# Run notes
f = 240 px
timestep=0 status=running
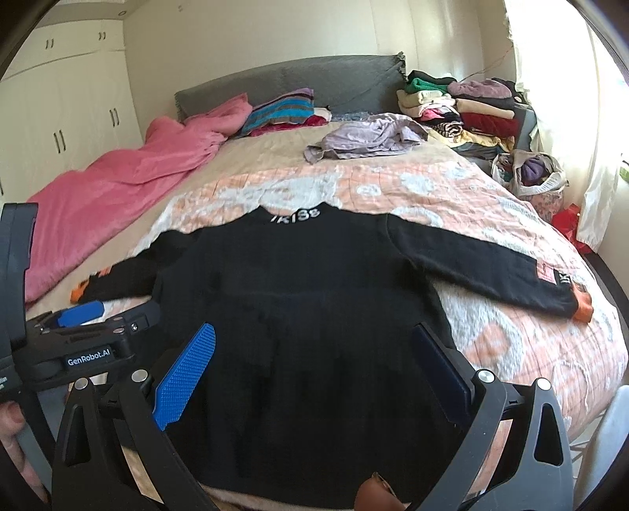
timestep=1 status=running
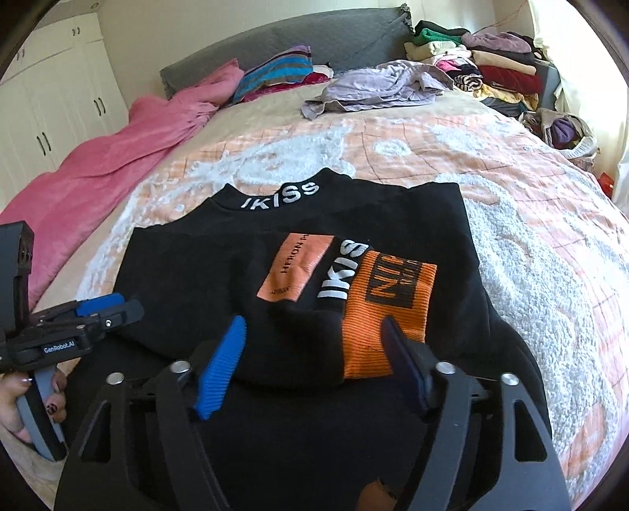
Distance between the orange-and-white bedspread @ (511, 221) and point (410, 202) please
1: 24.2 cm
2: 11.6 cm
2: 11.6 cm
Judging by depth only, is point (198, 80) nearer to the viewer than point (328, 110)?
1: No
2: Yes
1: No
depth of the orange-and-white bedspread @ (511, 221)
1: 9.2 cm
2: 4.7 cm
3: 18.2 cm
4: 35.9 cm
3: 18.2 cm
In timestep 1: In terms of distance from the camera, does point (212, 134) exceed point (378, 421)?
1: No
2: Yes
2: Yes
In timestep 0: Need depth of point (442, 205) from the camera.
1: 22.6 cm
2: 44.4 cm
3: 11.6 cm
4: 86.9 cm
2: 44.4 cm
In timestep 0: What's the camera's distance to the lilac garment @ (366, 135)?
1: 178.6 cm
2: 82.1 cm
2: 82.1 cm
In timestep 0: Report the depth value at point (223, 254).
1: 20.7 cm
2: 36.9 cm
2: 36.9 cm
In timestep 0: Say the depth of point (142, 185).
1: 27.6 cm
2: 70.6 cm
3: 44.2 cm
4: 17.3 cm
2: 70.6 cm
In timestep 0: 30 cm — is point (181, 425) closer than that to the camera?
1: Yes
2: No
1: Yes
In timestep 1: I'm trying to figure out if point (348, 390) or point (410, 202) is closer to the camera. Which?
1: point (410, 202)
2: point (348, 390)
2: point (348, 390)
